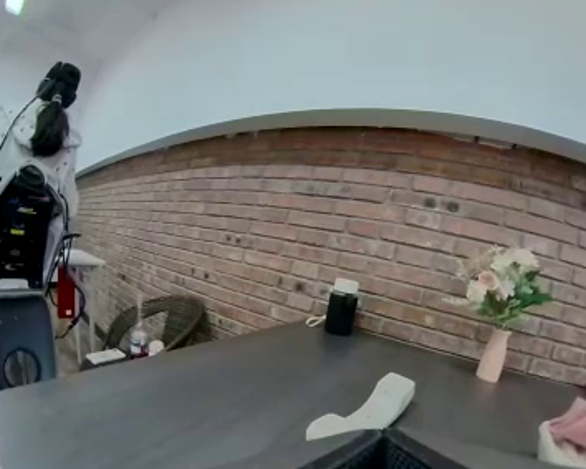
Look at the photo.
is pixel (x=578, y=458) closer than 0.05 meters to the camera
nope

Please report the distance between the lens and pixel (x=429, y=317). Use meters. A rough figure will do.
0.63

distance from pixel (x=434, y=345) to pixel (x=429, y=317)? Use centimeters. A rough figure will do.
9

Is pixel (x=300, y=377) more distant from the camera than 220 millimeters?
yep

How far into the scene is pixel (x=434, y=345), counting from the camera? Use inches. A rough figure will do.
24

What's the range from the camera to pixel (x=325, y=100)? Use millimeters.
825

